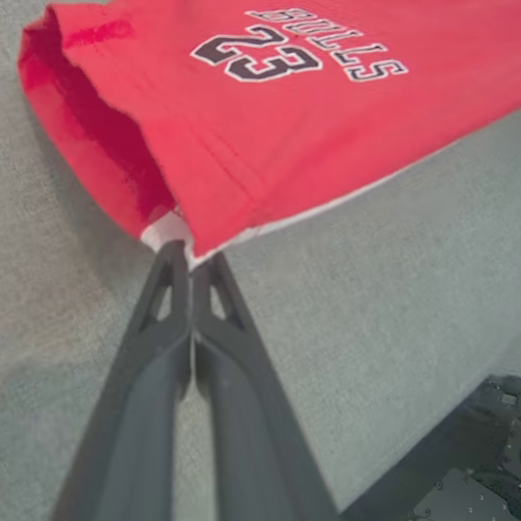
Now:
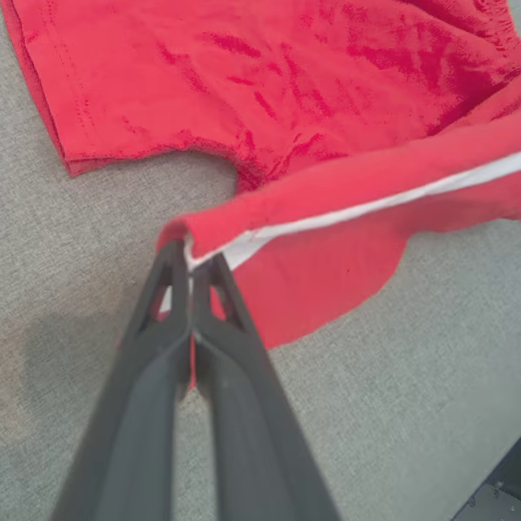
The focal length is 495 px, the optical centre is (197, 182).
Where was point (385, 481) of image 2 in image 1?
[346, 371]
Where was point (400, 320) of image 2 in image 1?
[372, 216]
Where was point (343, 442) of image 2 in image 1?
[304, 322]
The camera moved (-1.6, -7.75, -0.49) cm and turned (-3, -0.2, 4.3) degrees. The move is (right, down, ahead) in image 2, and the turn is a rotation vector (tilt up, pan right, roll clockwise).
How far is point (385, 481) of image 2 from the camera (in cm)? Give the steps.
Match in image 1: (346, 371)
Lens distortion: too large to triangulate
Estimated depth: about 24.1 cm
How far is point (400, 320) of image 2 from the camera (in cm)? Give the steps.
Match in image 1: (372, 216)
Lens distortion: small
Corrected for the turn = (372, 216) rotated by (3, 0.2, -4.3) degrees = (375, 177)
Disparity in y = 177 - 320 = -143 px
Pixels from centre = 177 - 182 = -5 px
Depth = (focal length * move down - pixels from centre * move ahead) / disparity = (495 * (-7.75) - (-5) * (-0.49)) / (-143) = (-3836.25 - 2.45) / (-143) = -3838.7 / (-143) = 26.8 cm
